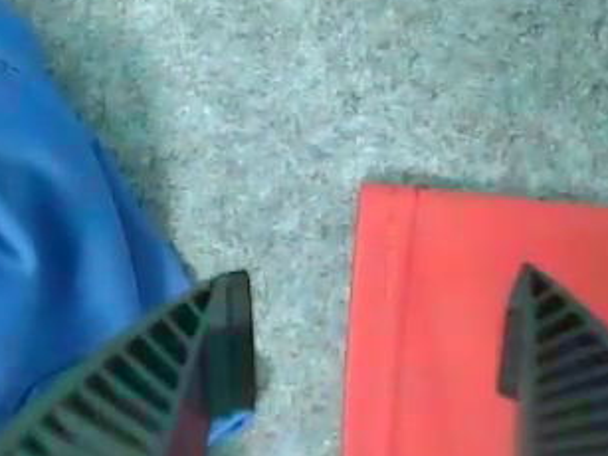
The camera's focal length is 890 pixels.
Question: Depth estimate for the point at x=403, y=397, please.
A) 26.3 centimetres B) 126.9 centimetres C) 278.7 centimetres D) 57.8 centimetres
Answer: A)

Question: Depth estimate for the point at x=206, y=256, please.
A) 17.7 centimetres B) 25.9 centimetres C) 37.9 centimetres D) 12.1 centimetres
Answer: B)

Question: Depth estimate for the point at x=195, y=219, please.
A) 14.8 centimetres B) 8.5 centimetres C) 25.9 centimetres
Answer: C)

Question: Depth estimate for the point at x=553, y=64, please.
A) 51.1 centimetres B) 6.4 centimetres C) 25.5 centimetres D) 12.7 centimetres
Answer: C)

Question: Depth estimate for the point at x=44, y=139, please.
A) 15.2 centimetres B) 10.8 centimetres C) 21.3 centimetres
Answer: C)

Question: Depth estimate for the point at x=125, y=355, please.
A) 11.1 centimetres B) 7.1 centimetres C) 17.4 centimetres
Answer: A)

